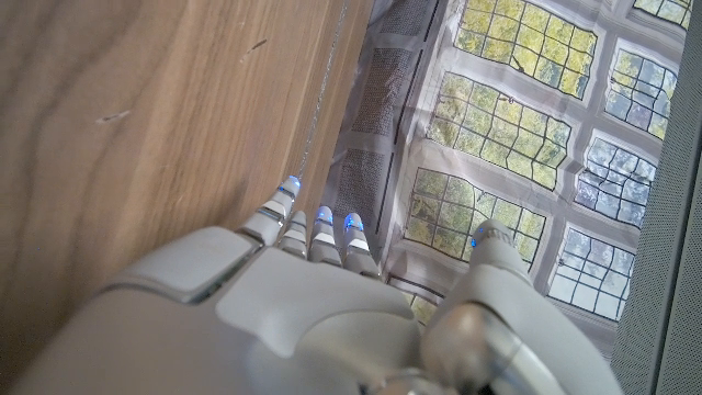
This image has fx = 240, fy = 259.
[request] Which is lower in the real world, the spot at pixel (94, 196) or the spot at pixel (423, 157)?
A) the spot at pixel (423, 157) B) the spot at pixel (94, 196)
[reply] B
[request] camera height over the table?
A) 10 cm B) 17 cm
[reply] A
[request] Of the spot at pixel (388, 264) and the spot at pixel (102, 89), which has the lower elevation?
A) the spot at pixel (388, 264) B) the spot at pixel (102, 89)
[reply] B
